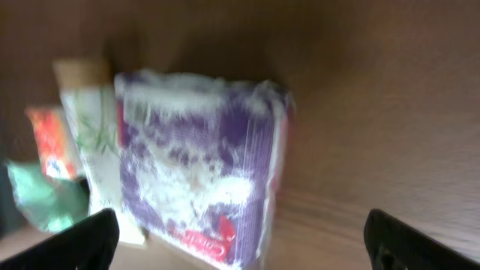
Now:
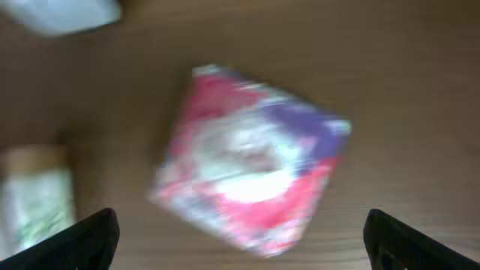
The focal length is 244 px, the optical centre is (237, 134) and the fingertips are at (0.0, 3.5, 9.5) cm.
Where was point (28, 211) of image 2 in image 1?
[78, 124]
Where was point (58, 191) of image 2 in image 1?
[101, 108]
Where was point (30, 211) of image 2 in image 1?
[79, 125]
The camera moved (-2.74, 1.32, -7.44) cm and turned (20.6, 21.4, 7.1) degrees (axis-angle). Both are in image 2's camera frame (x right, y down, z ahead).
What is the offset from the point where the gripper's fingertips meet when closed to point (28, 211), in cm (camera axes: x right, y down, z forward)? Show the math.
In image 1: (78, 124)
Lens distortion: small
With the camera's turn undone = (78, 124) rotated by (-20.6, -21.4, -7.1) degrees = (-125, 273)
Disparity in x = -125 - 28 = -153 px
Pixels from centre = -125 - 237 = -362 px
Depth = (focal length × move right - pixels from centre × move ahead) / disparity = (244 × (-2.74) - (-362) × (-7.44)) / (-153) = (-668.56 - 2693.28) / (-153) = -3361.84 / (-153) = 22.0 cm
Right of the camera ≈ -19.1 cm
Down from the camera ≈ 7.0 cm
Offset = (right, down, depth) - fingertips = (-19.1, 7.0, 22.0) - (0.0, 3.5, 9.5) = (-19.1, 3.5, 12.5) cm
Between the fingers? no
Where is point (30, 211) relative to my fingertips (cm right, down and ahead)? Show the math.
In image 1: (79, 125)
Lens distortion: small
With the camera's turn undone = (79, 125) rotated by (-20.6, -21.4, -7.1) degrees = (-124, 274)
Disparity in x = -124 - 30 = -154 px
Pixels from centre = -124 - 237 = -361 px
Depth = (focal length × move right - pixels from centre × move ahead) / disparity = (244 × (-2.74) - (-361) × (-7.44)) / (-154) = (-668.56 - 2685.84) / (-154) = -3354.4 / (-154) = 21.8 cm
Right of the camera ≈ -18.8 cm
Down from the camera ≈ 7.0 cm
Offset = (right, down, depth) - fingertips = (-18.8, 7.0, 21.8) - (0.0, 3.5, 9.5) = (-18.8, 3.5, 12.3) cm
Between the fingers? no
